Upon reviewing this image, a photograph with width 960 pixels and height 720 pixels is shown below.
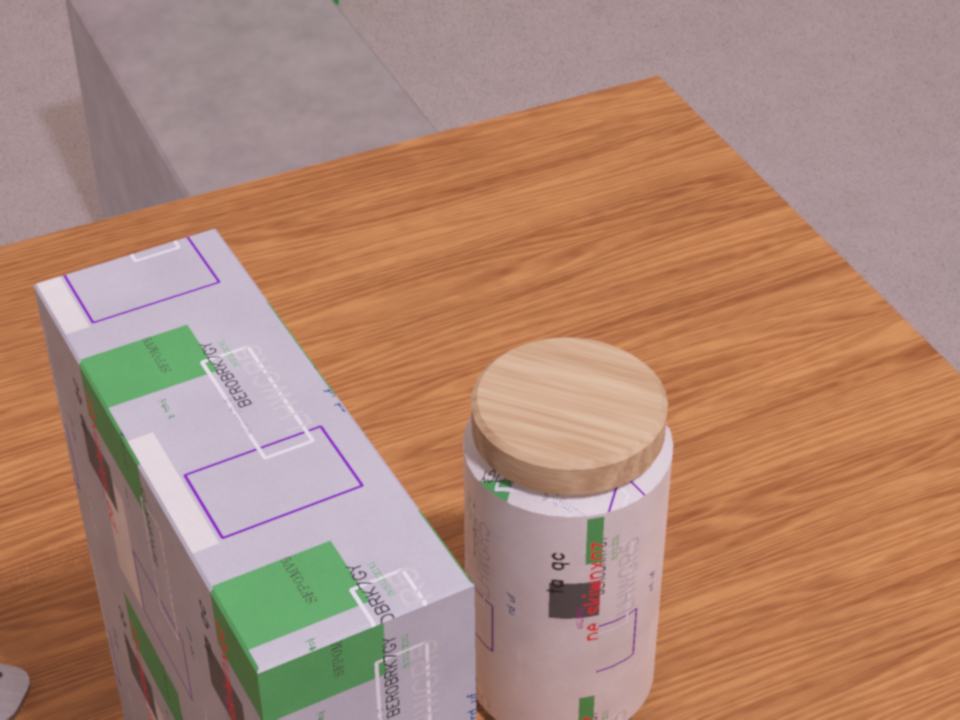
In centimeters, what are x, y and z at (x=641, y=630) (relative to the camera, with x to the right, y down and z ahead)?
(5.6, 9.3, 63.3)

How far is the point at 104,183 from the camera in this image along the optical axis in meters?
2.269

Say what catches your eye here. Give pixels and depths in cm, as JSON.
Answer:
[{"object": "jar", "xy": [566, 529], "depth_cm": 58.3}]

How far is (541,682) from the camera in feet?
2.080

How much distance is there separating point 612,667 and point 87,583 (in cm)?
21.9

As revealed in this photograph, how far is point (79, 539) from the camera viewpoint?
73.8 cm

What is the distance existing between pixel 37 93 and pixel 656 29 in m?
0.938

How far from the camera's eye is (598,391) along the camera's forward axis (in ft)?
1.951

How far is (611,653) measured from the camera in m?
0.628

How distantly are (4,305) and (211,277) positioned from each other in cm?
37.4

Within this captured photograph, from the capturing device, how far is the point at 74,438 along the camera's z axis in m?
0.530

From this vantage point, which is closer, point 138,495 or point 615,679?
point 138,495

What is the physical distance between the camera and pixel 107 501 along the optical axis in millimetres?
513

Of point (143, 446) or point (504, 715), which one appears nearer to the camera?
point (143, 446)

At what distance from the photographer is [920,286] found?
2.334m

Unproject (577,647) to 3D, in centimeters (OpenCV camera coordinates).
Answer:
(3.3, 9.7, 62.1)

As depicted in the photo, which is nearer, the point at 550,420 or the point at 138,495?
the point at 138,495
